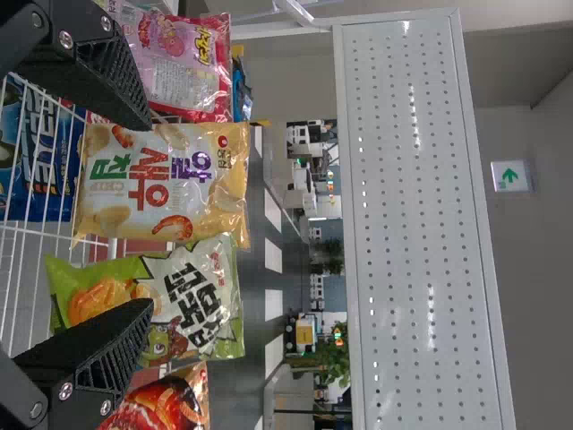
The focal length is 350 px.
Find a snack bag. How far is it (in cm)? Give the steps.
Pixel: (167, 184)
Opposite edges: (83, 181), (246, 185)
Apparent span = √((246 - 83)² + (185 - 181)²) = 163 px
Physical span ≈ 20.7 cm
Depth = focal length · physical span / apparent span = 350 · 20.7 / 163 = 44.4 cm
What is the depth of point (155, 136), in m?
0.458
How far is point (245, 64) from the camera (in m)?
1.986
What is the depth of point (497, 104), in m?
2.401
